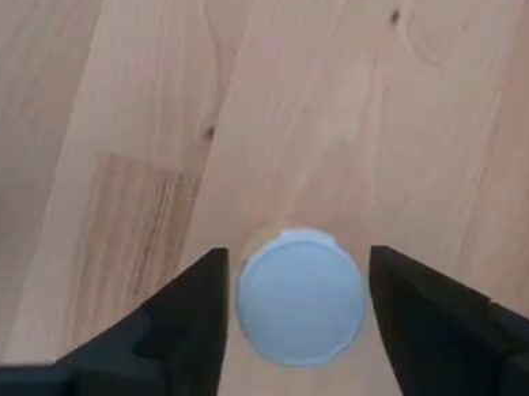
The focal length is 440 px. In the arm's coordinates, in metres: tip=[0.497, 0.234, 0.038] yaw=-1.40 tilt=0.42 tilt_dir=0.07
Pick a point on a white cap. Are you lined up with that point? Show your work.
White cap: pixel (299, 282)
Where the gripper would land: (303, 267)
Gap right in the image ≈ -0.004 m
Gap up in the image ≈ 0.000 m
Image right, in the arm's axes = (cos(yaw), sin(yaw)) = (cos(-1.40), sin(-1.40)) = (0.170, -0.985)
Image up, in the arm's axes = (-sin(yaw), cos(yaw)) = (0.985, 0.170)
Move = gap right × image right + gap up × image up = -0.004 × (0.170, -0.985) + 0.000 × (0.985, 0.170) = (-0.001, 0.004) m
Target = tip + move = (0.497, 0.234) + (-0.001, 0.004) = (0.496, 0.238) m
Distance to move = √((-0.001)² + 0.004²) = 0.004 m
Lined up (within 0.02 m)? 0.004 < 0.02, so yes
